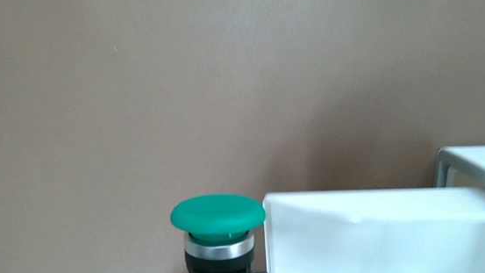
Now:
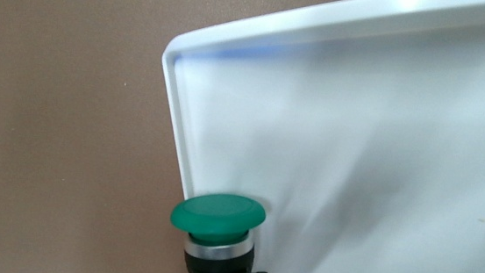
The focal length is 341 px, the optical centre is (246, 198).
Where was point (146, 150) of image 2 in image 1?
hidden
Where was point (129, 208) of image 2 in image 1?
hidden
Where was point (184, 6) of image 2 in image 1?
[260, 146]
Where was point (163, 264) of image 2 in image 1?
out of view
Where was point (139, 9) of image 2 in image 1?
[233, 146]
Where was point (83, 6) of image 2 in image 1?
[200, 143]
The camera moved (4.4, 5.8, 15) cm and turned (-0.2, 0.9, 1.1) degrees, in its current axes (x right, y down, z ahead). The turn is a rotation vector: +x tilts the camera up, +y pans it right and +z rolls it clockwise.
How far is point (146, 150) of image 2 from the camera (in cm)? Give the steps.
Match in image 1: hidden, so can't triangulate
Estimated depth: about 23.3 cm
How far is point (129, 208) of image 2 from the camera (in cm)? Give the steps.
Match in image 1: hidden, so can't triangulate
Estimated depth: about 25.1 cm
